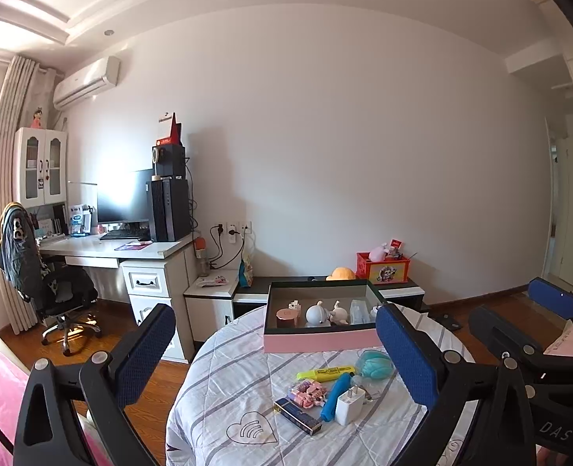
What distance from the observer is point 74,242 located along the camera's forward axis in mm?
1296

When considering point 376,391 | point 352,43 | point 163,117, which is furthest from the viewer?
point 352,43

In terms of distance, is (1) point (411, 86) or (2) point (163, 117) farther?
(1) point (411, 86)

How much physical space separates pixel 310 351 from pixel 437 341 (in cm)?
28.2

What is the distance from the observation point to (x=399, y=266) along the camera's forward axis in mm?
1450

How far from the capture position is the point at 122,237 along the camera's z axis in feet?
4.597

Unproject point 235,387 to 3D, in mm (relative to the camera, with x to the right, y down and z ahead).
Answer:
(-81, 254, 332)

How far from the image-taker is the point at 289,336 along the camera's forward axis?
0.431 metres

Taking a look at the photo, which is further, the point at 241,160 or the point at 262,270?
the point at 262,270

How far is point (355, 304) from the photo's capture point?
1.637ft

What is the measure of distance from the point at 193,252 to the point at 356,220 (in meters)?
1.113

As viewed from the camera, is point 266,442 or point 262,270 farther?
point 262,270

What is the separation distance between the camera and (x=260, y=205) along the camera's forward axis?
1600 mm

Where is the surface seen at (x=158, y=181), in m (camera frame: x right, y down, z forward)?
(-0.725, -0.295, 1.225)

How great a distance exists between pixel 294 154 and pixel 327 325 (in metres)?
1.289

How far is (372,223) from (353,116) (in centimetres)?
76.7

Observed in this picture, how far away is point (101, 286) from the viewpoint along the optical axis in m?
1.766

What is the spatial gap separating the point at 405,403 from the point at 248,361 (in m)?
0.289

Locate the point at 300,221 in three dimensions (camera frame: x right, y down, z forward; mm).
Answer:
(91, -79, 1619)

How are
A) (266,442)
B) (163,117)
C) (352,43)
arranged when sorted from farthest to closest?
1. (352,43)
2. (163,117)
3. (266,442)

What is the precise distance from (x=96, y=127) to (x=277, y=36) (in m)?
1.697

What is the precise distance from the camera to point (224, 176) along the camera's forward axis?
5.138 feet

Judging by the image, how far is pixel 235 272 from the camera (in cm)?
157.7
